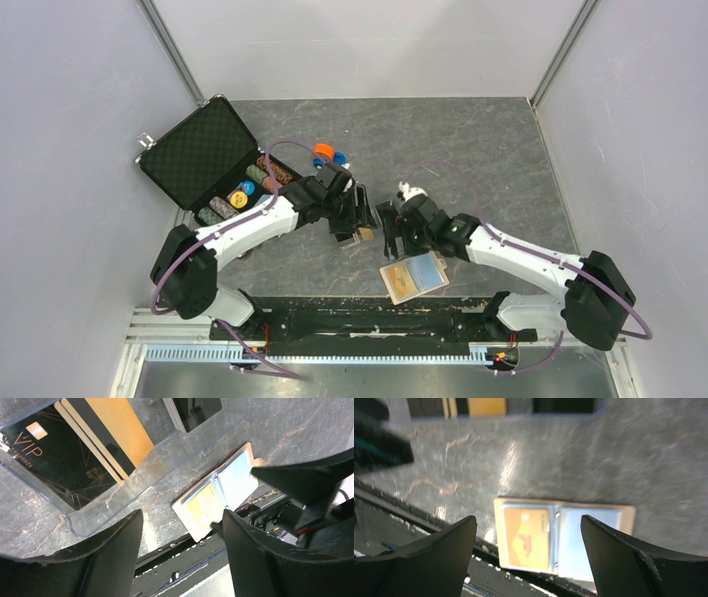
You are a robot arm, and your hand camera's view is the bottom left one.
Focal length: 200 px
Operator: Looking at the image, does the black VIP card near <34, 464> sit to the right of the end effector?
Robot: No.
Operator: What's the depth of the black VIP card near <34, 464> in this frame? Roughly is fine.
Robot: 6 in.
